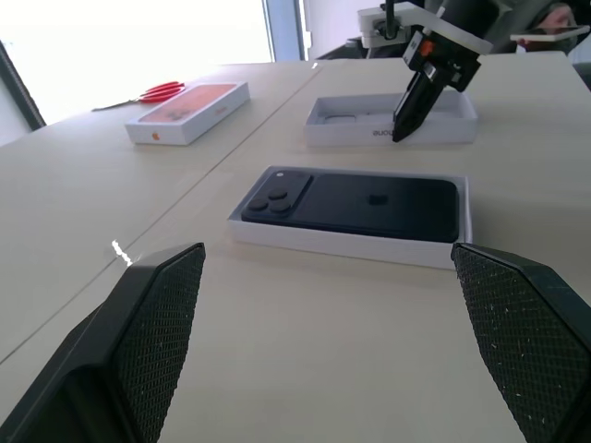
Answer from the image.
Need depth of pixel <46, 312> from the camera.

Around 0.251 m.

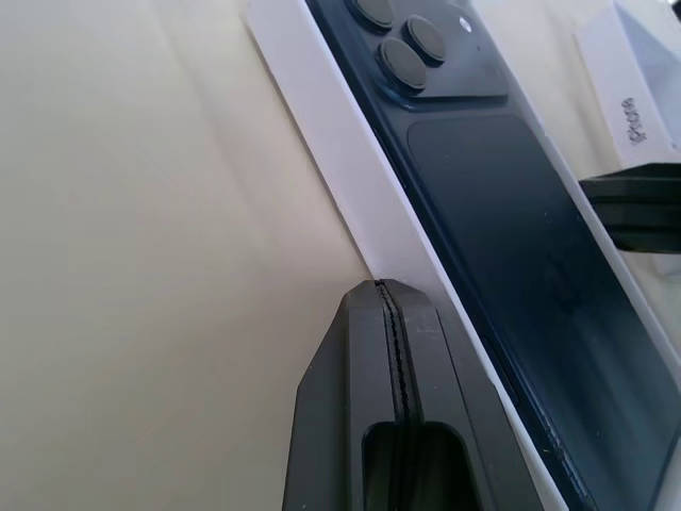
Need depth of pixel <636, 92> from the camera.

Around 0.253 m.

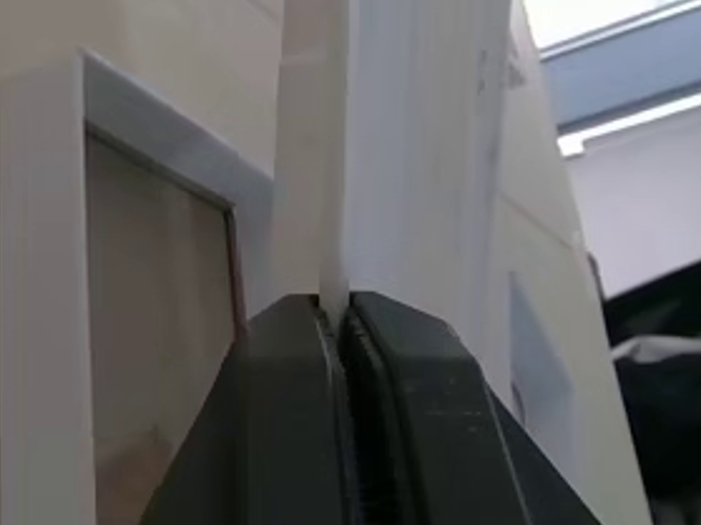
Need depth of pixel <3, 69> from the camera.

Around 0.200 m.

